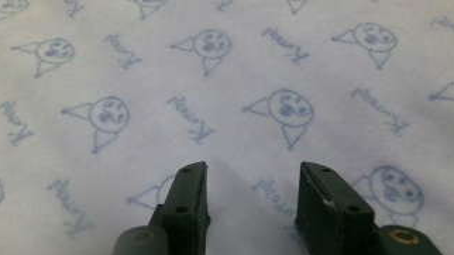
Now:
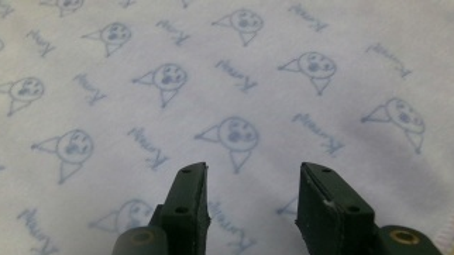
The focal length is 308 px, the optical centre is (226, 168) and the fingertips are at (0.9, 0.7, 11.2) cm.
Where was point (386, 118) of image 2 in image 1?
out of view
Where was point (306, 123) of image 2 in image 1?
[366, 98]
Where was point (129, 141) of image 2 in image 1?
[169, 110]
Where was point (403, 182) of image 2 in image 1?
out of view
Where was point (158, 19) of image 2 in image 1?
out of view
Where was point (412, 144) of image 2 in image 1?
out of view
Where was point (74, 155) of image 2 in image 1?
[109, 123]
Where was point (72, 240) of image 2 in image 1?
[109, 215]
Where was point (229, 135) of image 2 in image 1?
[280, 109]
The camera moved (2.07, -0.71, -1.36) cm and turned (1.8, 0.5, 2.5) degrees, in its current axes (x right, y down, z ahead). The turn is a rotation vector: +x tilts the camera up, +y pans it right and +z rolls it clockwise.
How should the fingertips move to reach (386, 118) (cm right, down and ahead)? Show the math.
Match in image 1: out of view, so can't triangulate
Depth ~ 15.0 cm
Right of the camera = (x - centre x) * depth / focal length = (386 - 226) * 15.0 / 308 = 7.8 cm
Down from the camera = (y - centre y) * depth / focal length = (118 - 168) * 15.0 / 308 = -2.4 cm
Offset = (right, down, depth) - fingertips = (7.8, -2.4, 15.0) - (0.9, 0.7, 11.2) = (6.9, -3.1, 3.8) cm
If I closed now, would that point be between the fingertips? no
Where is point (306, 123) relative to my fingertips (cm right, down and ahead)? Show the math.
Match in image 1: (366, 98)
Lens distortion: small
Without the rotation = (366, 98) rotated by (-1.8, -0.5, -2.5) degrees = (359, 102)
Parallax in x = 359 - 306 = 53 px
Pixels from centre = 359 - 226 = 133 px
Depth = (focal length * move right - pixels from centre * move ahead) / parallax = (308 * 2.07 - 133 * (-1.36)) / 53 = (637.56 - (-180.88)) / 53 = 818.44 / 53 = 15.4 cm
Right of the camera = (x - centre x) * depth / focal length = (306 - 226) * 15.4 / 308 = 4.0 cm
Down from the camera = (y - centre y) * depth / focal length = (123 - 168) * 15.4 / 308 = -2.2 cm
Offset = (right, down, depth) - fingertips = (4.0, -2.2, 15.4) - (0.9, 0.7, 11.2) = (3.1, -2.9, 4.2) cm
If I closed now, would that point be between the fingertips? no
